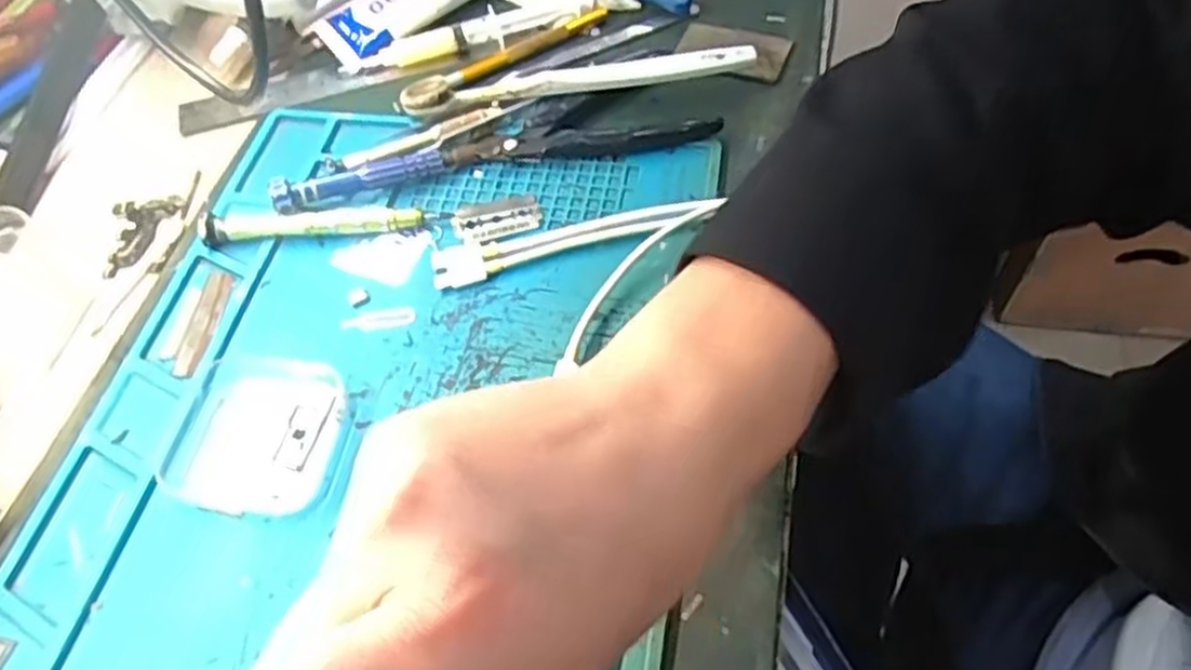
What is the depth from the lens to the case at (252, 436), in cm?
33.0
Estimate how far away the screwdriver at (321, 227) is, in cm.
39.3
